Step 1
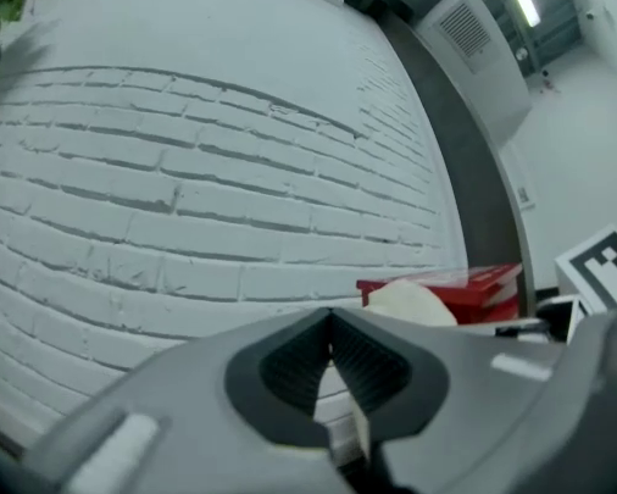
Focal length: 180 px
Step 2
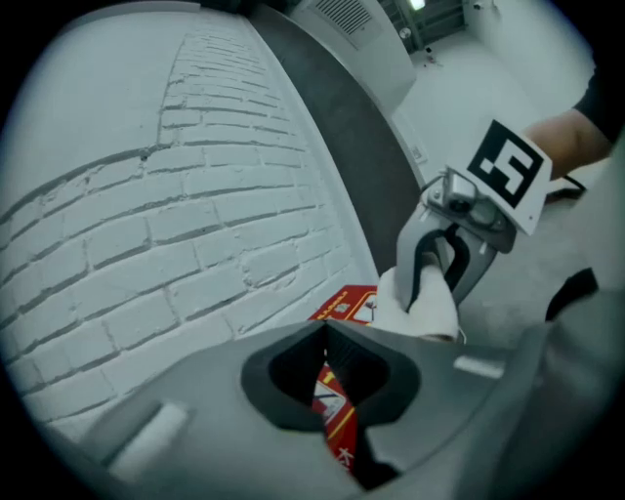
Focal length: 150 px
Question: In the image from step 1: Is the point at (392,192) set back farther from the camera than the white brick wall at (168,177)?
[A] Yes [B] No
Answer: A

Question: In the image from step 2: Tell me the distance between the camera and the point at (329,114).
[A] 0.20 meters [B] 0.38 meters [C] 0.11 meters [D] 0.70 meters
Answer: B

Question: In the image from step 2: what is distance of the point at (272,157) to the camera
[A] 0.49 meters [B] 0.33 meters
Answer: B

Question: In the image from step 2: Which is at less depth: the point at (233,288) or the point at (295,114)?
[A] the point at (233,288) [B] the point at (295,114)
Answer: A

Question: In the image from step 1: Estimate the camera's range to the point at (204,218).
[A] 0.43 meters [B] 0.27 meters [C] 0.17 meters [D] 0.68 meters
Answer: B

